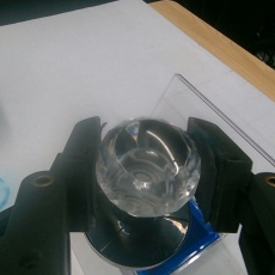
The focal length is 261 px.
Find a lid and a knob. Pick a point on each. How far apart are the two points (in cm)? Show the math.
Lid: pixel (179, 100), depth ≈ 25.5 cm
Knob: pixel (147, 166), depth ≈ 8.7 cm
Difference across the image ≈ 6.3 cm
Depth difference = 25.5 − 8.7 = 16.8 cm
Straight-line distance = √(difference across the image² + depth difference²) = √(6.3² + 16.8²) = 17.9 cm
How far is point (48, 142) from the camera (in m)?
0.302
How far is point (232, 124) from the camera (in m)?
0.221
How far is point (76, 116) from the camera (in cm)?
33.1
